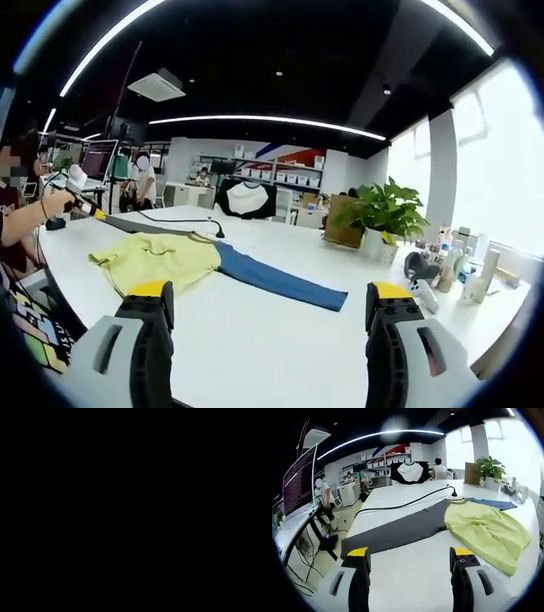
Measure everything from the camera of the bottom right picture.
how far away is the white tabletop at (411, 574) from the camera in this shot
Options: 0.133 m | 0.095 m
0.133 m
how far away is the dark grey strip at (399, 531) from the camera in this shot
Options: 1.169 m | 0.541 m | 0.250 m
0.250 m
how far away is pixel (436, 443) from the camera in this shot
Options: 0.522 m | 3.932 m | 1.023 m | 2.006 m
3.932 m
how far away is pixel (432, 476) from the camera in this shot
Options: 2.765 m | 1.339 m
2.765 m
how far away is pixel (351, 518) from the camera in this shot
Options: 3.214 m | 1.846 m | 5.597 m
1.846 m
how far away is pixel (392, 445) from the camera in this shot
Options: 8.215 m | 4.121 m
4.121 m
